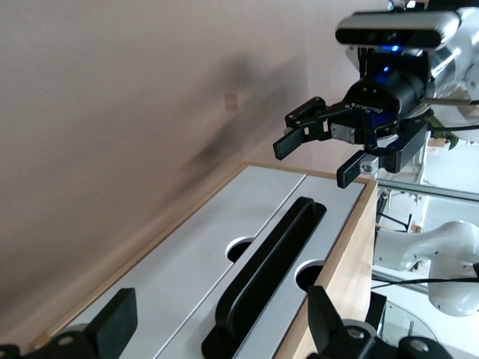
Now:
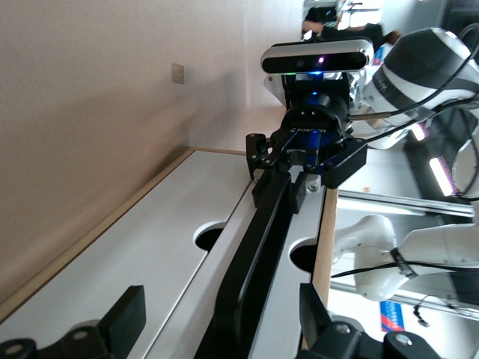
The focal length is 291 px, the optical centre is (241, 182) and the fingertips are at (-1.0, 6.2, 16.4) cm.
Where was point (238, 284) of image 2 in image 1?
[236, 293]
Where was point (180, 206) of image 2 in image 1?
[224, 219]
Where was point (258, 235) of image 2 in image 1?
[268, 250]
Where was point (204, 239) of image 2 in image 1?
[235, 252]
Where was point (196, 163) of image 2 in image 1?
[247, 178]
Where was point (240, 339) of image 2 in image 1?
[234, 336]
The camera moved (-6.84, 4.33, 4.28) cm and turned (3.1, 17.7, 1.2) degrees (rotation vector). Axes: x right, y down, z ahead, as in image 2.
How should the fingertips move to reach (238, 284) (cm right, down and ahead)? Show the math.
Same point in image 1: (236, 293)
Lens distortion: small
Corrected for the turn = (236, 293) rotated by (-3.1, -17.7, -1.2) degrees = (144, 319)
Shift in x = 144 - 238 = -94 px
Pixels from centre = 144 - 241 = -97 px
Depth = (focal length * move right - pixels from centre * move ahead) / shift = (291 * (-6.84) - (-97) * 4.28) / (-94) = (-1990.44 - (-415.16)) / (-94) = -1575.28 / (-94) = 16.8 cm
Right of the camera = (x - centre x) * depth / focal length = (238 - 241) * 16.8 / 291 = -0.2 cm
Down from the camera = (y - centre y) * depth / focal length = (284 - 182) * 16.8 / 291 = 5.9 cm
From the fingertips = (right, down, depth) - fingertips = (-0.2, 5.9, 16.8) - (-1.0, 6.2, 16.4) = (0.8, -0.3, 0.4) cm
Is that point where the fingertips would close? yes
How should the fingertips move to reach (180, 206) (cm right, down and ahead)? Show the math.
Same point in image 1: (224, 219)
Lens distortion: small
Corrected for the turn = (224, 219) rotated by (-3.1, -17.7, -1.2) degrees = (129, 240)
Shift in x = 129 - 180 = -51 px
Pixels from centre = 129 - 241 = -112 px
Depth = (focal length * move right - pixels from centre * move ahead) / shift = (291 * (-6.84) - (-112) * 4.28) / (-51) = (-1990.44 - (-479.36)) / (-51) = -1511.08 / (-51) = 29.6 cm
Right of the camera = (x - centre x) * depth / focal length = (180 - 241) * 29.6 / 291 = -6.2 cm
Down from the camera = (y - centre y) * depth / focal length = (206 - 182) * 29.6 / 291 = 2.4 cm
From the fingertips = (right, down, depth) - fingertips = (-6.2, 2.4, 29.6) - (-1.0, 6.2, 16.4) = (-5.2, -3.8, 13.2) cm
Is that point where the fingertips would close? no
